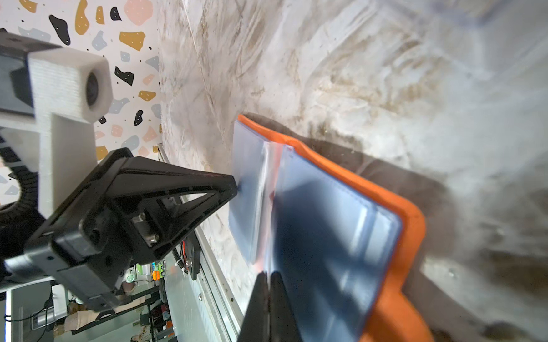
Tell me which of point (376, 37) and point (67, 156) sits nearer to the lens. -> Point (376, 37) is closer to the camera.
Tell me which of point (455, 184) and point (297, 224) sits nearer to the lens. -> Point (455, 184) is closer to the camera.
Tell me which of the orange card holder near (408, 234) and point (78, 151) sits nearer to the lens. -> The orange card holder near (408, 234) is closer to the camera.
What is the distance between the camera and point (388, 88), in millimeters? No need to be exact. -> Estimated at 78 mm.
